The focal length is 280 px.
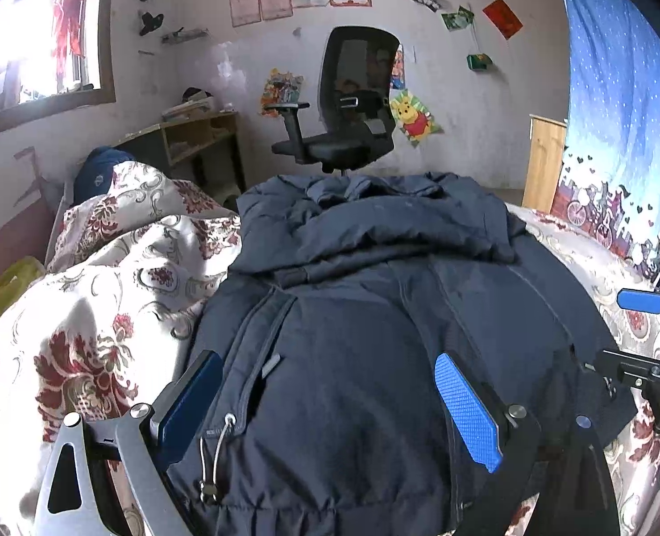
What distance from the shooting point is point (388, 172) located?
1908mm

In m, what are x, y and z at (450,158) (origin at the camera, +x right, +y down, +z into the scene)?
(0.941, -0.857, 1.862)

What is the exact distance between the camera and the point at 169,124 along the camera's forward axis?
2.259ft

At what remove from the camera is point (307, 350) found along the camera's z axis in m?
0.206

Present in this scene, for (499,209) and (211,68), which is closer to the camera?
(499,209)

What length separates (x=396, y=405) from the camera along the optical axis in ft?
0.539

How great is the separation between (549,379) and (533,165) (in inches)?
60.65

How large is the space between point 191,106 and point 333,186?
1.316m

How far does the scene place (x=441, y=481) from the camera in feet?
0.409

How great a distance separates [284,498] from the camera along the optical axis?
0.121m

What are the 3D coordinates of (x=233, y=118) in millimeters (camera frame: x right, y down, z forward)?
(-634, -996, 1541)

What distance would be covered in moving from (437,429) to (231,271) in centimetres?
33.2

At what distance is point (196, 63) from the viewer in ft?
4.294

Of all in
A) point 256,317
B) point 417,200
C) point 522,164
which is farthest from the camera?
point 522,164

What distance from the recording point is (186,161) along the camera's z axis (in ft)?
2.913

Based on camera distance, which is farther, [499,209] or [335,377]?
[499,209]

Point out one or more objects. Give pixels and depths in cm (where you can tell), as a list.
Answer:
- flowered quilt [101, 296]: 23.8 cm
- dark blue padded jacket [369, 323]: 23.1 cm
- blue curtain [615, 109]
- office chair [347, 109]: 92.3 cm

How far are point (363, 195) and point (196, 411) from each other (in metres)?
0.425
